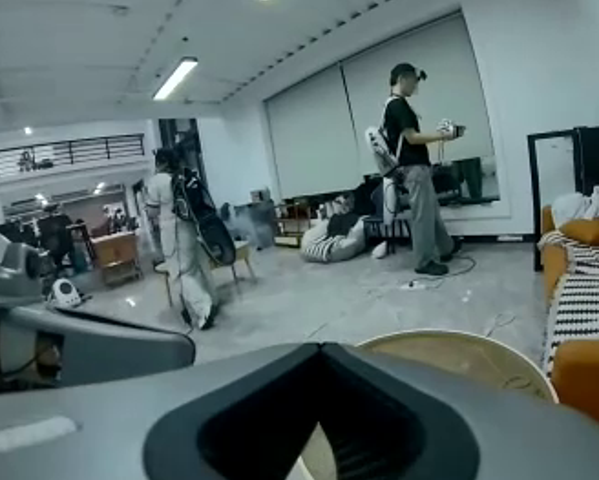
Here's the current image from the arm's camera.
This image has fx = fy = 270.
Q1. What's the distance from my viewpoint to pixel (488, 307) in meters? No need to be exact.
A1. 1.4 meters

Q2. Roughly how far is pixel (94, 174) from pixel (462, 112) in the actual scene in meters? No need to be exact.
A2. 6.0 meters

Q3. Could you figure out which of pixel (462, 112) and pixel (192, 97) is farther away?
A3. Pixel (192, 97)

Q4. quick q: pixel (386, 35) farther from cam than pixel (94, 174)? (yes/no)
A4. No

